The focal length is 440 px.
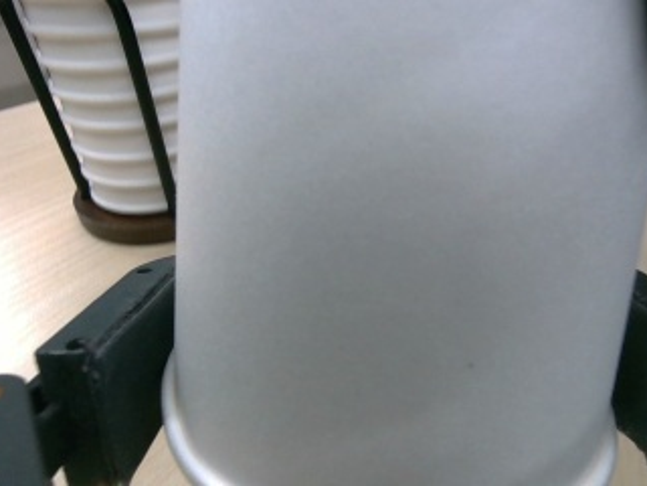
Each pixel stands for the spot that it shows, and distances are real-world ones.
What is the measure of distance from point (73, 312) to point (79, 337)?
0.163 metres

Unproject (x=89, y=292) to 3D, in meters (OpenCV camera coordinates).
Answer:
(-0.113, 0.024, 0.216)

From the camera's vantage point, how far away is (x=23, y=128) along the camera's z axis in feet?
1.317

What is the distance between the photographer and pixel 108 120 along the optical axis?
0.214m

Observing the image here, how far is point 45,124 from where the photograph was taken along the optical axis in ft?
1.330

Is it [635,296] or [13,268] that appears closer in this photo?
[635,296]

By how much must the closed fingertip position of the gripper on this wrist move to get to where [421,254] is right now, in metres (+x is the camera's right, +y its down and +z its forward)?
(-0.003, -0.006, -0.064)

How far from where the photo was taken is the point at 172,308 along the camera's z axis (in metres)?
0.081

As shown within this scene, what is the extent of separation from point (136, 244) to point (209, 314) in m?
0.203

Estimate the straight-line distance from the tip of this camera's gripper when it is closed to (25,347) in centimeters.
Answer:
16.6

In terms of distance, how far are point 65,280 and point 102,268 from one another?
0.057 ft

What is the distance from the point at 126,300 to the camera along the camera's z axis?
0.074 m

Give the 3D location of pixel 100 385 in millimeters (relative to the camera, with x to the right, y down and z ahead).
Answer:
(-31, 20, 63)

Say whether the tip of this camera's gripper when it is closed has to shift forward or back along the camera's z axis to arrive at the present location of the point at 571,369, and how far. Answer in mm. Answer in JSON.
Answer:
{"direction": "back", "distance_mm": 57}

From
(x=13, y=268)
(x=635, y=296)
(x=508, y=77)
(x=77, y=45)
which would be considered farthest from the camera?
(x=13, y=268)

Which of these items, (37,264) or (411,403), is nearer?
(411,403)

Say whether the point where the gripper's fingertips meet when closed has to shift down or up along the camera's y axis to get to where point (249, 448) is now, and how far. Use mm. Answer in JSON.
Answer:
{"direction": "down", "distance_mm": 21}

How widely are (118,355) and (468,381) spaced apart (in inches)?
1.97

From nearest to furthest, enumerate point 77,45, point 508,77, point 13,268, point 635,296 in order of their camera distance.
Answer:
point 508,77 → point 635,296 → point 77,45 → point 13,268

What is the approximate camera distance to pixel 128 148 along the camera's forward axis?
0.728 feet

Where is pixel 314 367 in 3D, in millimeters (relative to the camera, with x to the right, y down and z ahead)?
(-1, 15, 54)

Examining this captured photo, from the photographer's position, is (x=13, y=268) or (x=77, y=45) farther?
(x=13, y=268)

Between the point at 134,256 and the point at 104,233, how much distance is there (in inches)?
0.98

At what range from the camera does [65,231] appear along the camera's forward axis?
0.260m

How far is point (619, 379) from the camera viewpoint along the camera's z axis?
0.072 meters

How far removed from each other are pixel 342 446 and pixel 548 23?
5.4cm

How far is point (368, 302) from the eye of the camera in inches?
2.02
